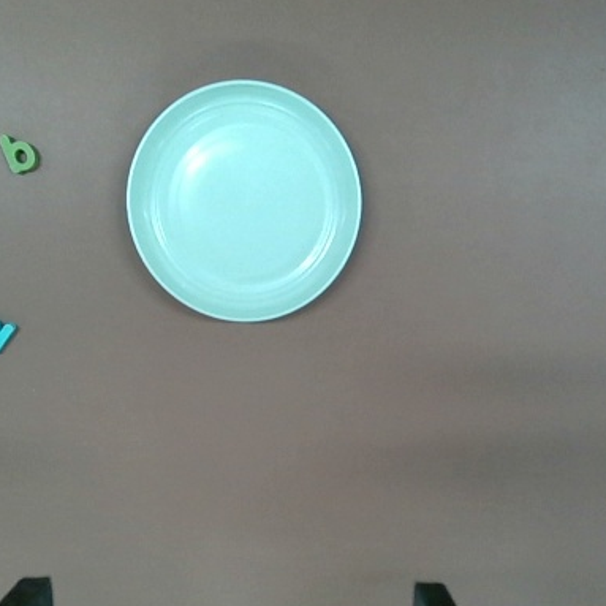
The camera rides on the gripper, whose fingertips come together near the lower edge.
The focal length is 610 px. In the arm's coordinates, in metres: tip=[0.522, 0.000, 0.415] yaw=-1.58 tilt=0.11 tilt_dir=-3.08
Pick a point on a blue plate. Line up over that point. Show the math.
Blue plate: pixel (246, 204)
Going straight down, the gripper lands at: (259, 334)
Gap right in the picture ~ -0.010 m
Gap up in the picture ~ 0.117 m
Picture right, in the arm's axes = (cos(yaw), sin(yaw)) = (cos(-1.58), sin(-1.58)) = (-0.009, -1.000)
Picture up, in the arm's axes = (-sin(yaw), cos(yaw)) = (1.000, -0.009)
Move = gap right * picture right + gap up * picture up = -0.010 * (-0.009, -1.000) + 0.117 * (1.000, -0.009) = (0.117, 0.009) m
Target = tip + move = (0.522, 0.000) + (0.117, 0.009) = (0.639, 0.009) m
Distance to move = sqrt(0.117**2 + 0.009**2) = 0.117 m
Already lined up (within 0.02 m)? 0.117 >= 0.02, so no
